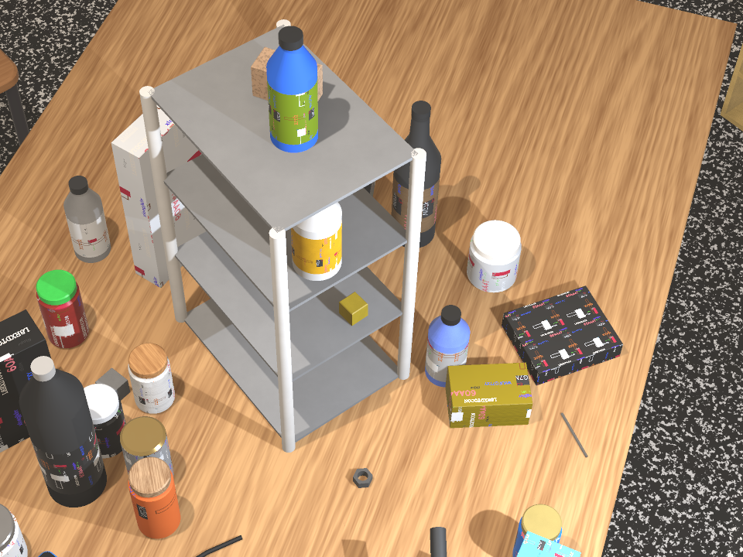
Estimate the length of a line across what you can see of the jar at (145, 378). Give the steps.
Physical span ≈ 6.1 cm
Opposite edges: (130, 382), (171, 374)
Span in pixels = sqrt((171 - 130)^2 + (382 - 374)^2) = 42 px
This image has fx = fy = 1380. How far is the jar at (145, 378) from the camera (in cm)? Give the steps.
Distance = focal length * physical span / span in pixels = 1380 * 6.1 / 42 = 200.4 cm
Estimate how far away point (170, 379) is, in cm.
210.1
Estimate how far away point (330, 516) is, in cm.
203.8
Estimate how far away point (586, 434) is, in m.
2.132
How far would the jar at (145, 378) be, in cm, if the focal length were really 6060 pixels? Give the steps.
Distance = focal length * physical span / span in pixels = 6060 * 6.1 / 42 = 880.1 cm
